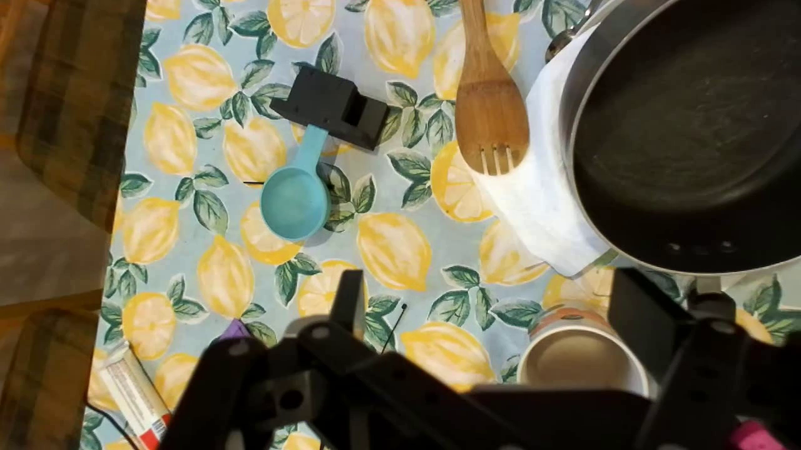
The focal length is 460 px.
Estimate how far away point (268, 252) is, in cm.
49.0
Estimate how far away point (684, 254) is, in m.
0.319
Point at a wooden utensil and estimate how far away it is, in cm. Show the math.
Position in the image: (490, 108)
Edge pixels: (458, 87), (517, 87)
Size in pixels = 517 - 458 = 59 px
Physical size ~ 5.1 cm
Depth = focal length * physical size / size in pixels = 460 * 5.1 / 59 = 39.8 cm
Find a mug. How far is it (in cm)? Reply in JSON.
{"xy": [577, 357], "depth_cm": 37.6}
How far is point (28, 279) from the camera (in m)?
1.207
